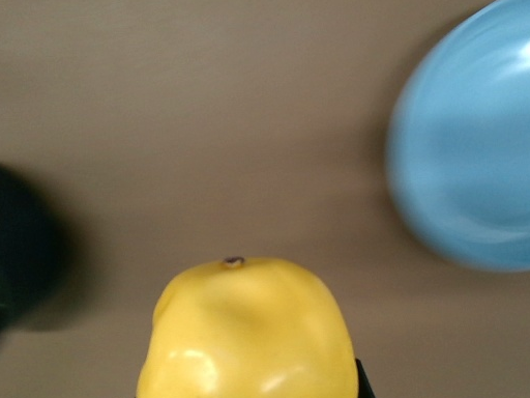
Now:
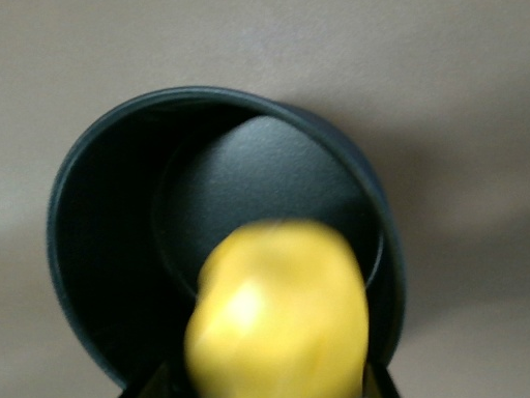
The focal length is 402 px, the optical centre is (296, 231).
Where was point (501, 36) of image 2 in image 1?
[141, 170]
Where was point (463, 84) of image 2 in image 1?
[120, 189]
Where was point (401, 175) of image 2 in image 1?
[83, 229]
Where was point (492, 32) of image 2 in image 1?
[136, 166]
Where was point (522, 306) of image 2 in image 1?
[149, 319]
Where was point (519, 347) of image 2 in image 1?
[147, 342]
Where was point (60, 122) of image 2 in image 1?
out of view
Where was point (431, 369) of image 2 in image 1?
[98, 345]
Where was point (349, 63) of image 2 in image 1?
[54, 155]
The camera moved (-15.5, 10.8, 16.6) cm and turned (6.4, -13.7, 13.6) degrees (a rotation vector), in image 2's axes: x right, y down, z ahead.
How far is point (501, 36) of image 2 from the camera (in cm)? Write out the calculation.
In image 1: (141, 170)
Lens distortion: small
With the camera's turn undone = (141, 170) rotated by (-6.4, 13.7, -13.6) degrees = (240, 242)
Parallax in x = 240 - 501 = -261 px
Pixels from centre = 240 - 296 = -56 px
Depth = (focal length * move right - pixels from centre * move ahead) / parallax = (402 * (-15.5) - (-56) * 16.6) / (-261) = (-6231 - (-929.6)) / (-261) = -5301.4 / (-261) = 20.3 cm
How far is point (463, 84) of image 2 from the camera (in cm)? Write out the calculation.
In image 1: (120, 189)
Lens distortion: small
With the camera's turn undone = (120, 189) rotated by (-6.4, 13.7, -13.6) degrees = (225, 264)
Parallax in x = 225 - 463 = -238 px
Pixels from centre = 225 - 296 = -71 px
Depth = (focal length * move right - pixels from centre * move ahead) / parallax = (402 * (-15.5) - (-71) * 16.6) / (-238) = (-6231 - (-1178.6)) / (-238) = -5052.4 / (-238) = 21.2 cm
